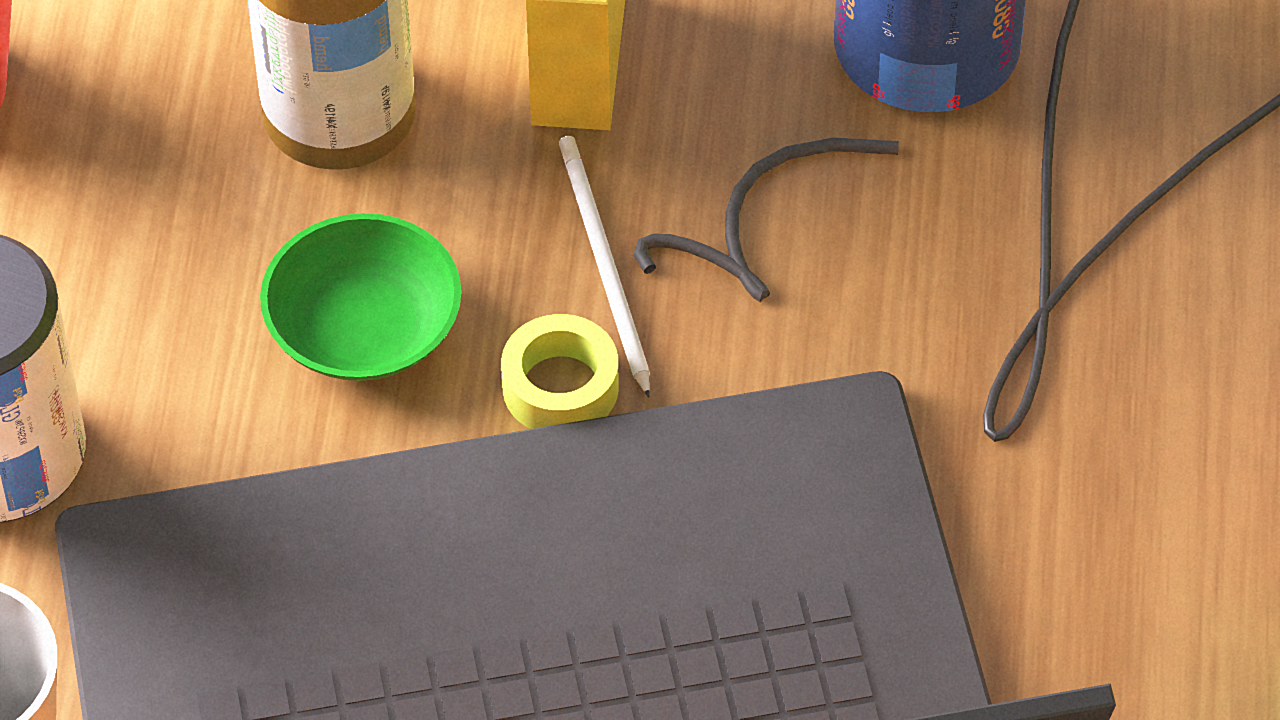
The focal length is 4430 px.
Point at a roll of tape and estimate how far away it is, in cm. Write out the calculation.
Position in the image: (556, 343)
Edge pixels: (502, 378), (617, 359)
Size in the image = sqrt((617 - 502)^2 + (378 - 359)^2) = 117 px
Actual size: about 4.8 cm
Depth = focal length * actual size / size in the image = 4430 * 4.8 / 117 = 181.7 cm
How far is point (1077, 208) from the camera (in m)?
1.910
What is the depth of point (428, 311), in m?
1.873
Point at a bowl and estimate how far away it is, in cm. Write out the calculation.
Position in the image: (360, 296)
Edge pixels: (260, 297), (460, 297)
Size in the image = 460 - 260 = 200 px
Actual size: about 8.4 cm
Depth = focal length * actual size / size in the image = 4430 * 8.4 / 200 = 186.1 cm
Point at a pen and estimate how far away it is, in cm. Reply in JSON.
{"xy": [605, 262], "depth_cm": 188.6}
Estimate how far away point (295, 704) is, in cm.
175.8
